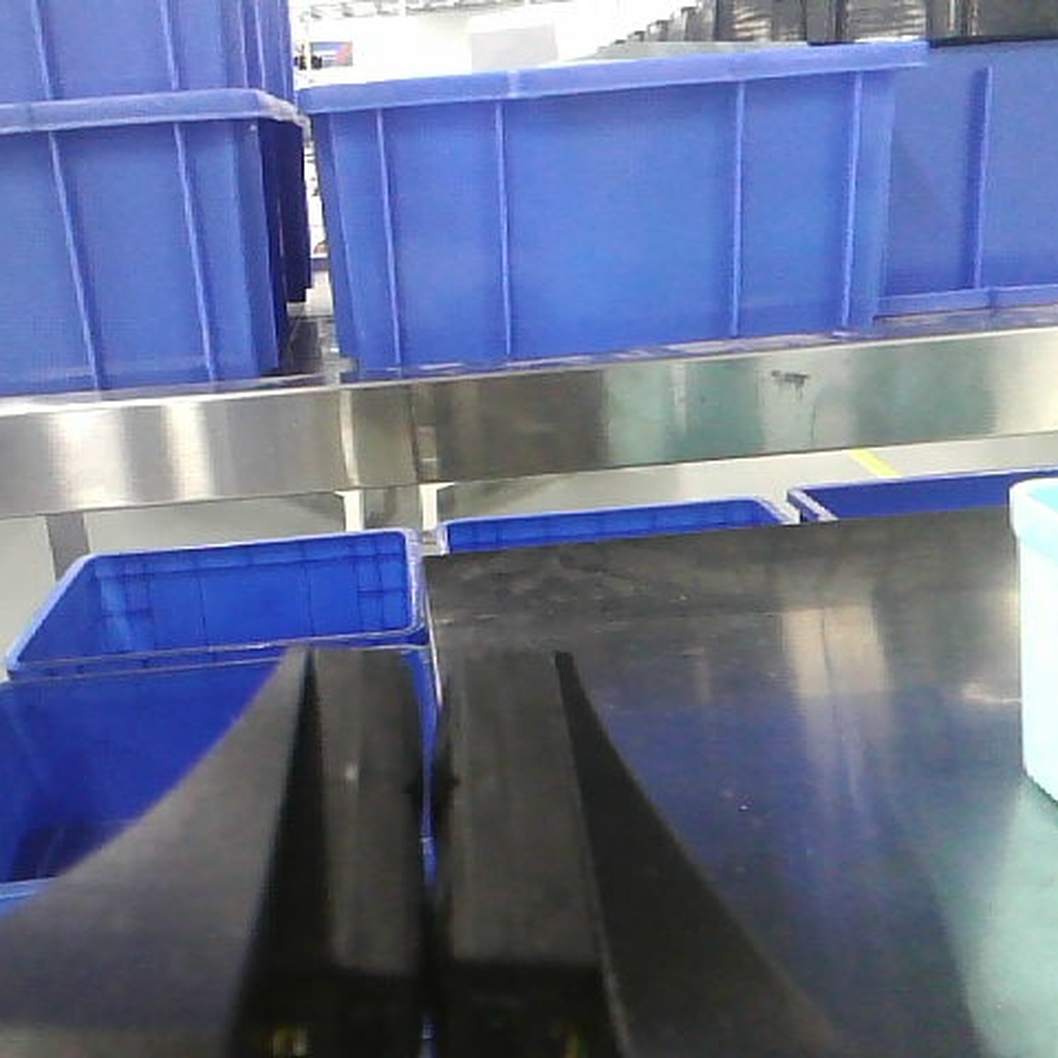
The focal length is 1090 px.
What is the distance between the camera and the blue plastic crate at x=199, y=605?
138.9 cm
